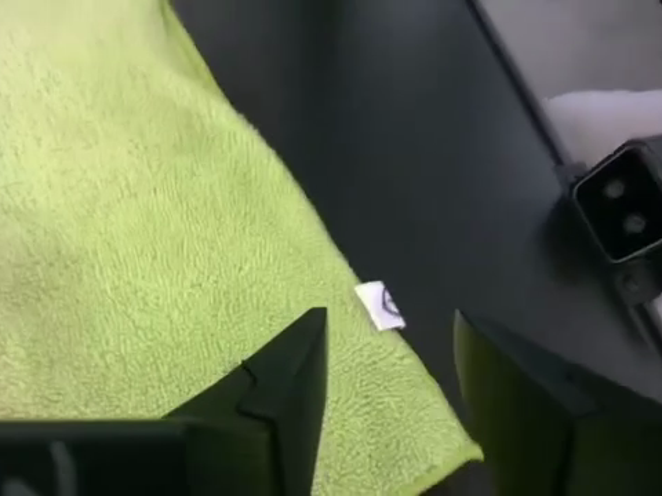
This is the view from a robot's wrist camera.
> Work out how far point 600,466 is from the camera's viewpoint. Answer in cm.
5.2 cm
> Work out how far point 302,105 is from the camera's viewpoint. Answer in cm.
22.6 cm
> Work out how far point 33,248 is from the camera's viewpoint. Answer in cm.
17.5 cm
> Work out how far point 113,179 is from the camera's viewpoint. Answer in cm.
19.1 cm
> Work out how far point 404,306 is from the camera's viewpoint. Answer in cm.
19.0 cm
> Work out how far point 640,178 is from the camera's viewpoint. Answer in cm.
18.0 cm
> What distance separates point 462,81 from the camera? Answer in cm.
24.7 cm
